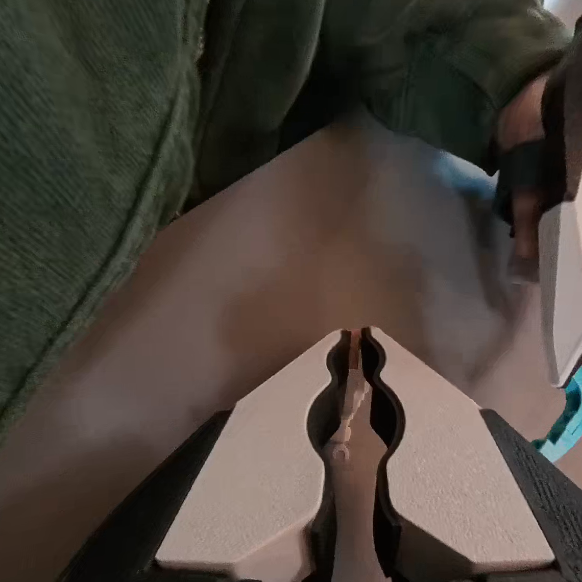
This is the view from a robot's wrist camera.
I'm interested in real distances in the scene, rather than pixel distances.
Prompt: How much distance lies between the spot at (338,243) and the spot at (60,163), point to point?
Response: The spot at (338,243) and the spot at (60,163) sit about 13.0 cm from each other.

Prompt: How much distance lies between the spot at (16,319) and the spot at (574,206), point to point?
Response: The spot at (16,319) and the spot at (574,206) sit about 15.9 cm from each other.

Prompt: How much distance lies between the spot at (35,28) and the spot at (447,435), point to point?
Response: The spot at (35,28) and the spot at (447,435) sit about 10.4 cm from each other.

